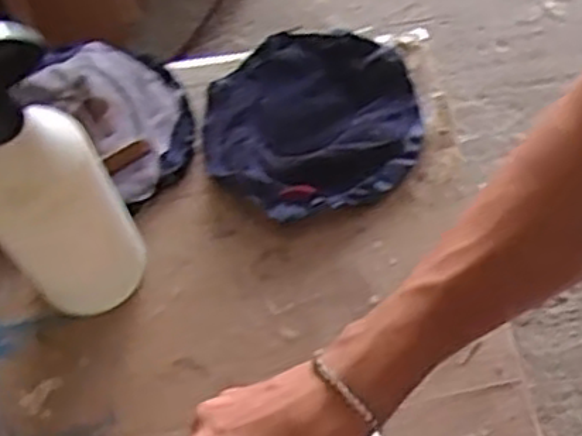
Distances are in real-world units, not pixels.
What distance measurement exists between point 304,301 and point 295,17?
4.215ft

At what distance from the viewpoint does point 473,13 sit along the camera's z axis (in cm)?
171.0

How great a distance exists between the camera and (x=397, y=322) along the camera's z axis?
15.68 inches

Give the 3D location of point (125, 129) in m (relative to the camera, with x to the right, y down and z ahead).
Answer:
(-0.121, -0.066, 0.635)

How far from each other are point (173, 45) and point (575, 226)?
158.8 cm

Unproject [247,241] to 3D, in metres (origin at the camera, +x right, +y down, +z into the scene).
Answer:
(-0.029, 0.016, 0.601)

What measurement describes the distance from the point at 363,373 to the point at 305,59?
0.997 ft

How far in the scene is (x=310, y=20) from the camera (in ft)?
5.776

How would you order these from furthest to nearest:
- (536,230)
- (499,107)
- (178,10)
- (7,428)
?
1. (178,10)
2. (499,107)
3. (7,428)
4. (536,230)

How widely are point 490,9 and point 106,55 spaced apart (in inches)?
48.10

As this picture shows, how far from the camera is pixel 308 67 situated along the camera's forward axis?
2.068 ft

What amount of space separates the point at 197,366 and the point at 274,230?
10.7 centimetres

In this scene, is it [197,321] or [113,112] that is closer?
[197,321]

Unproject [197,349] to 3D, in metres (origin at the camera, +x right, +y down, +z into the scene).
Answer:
(-0.060, 0.084, 0.563)

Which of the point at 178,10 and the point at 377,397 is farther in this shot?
the point at 178,10

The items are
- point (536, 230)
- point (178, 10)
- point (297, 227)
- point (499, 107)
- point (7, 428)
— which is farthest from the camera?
point (178, 10)

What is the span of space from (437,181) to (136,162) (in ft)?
0.703

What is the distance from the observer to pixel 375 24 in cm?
170.4

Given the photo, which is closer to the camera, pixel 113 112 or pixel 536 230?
pixel 536 230

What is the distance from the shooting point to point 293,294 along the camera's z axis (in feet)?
1.892

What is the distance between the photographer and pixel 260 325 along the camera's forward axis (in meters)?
0.568

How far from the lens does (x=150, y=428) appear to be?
54.2 cm

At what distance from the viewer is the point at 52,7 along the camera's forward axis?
1.678m
